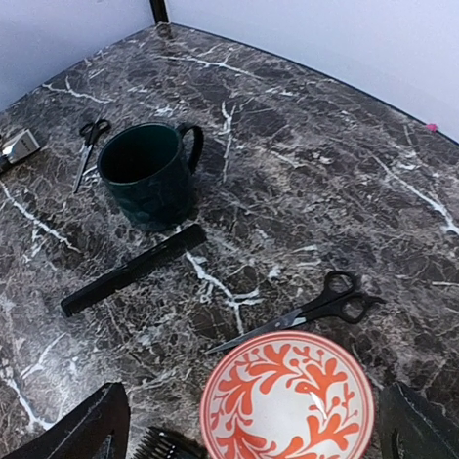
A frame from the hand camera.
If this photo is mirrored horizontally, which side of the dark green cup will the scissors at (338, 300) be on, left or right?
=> left
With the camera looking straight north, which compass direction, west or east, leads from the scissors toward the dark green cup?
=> west
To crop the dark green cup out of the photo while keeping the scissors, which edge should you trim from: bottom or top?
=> top
